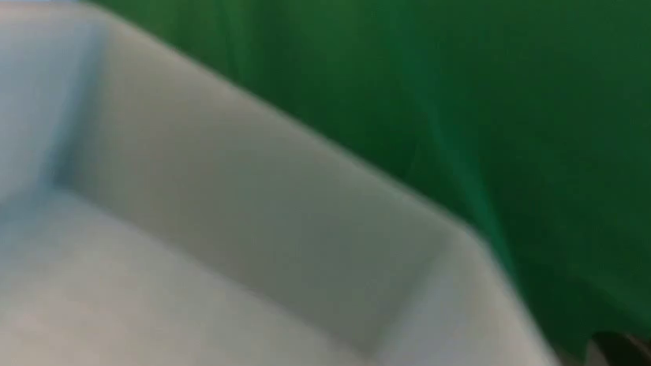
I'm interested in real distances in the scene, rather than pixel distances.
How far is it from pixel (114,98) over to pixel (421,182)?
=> 260 mm
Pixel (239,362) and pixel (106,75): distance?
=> 243 mm
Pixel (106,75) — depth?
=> 550 mm
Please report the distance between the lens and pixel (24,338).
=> 376 mm
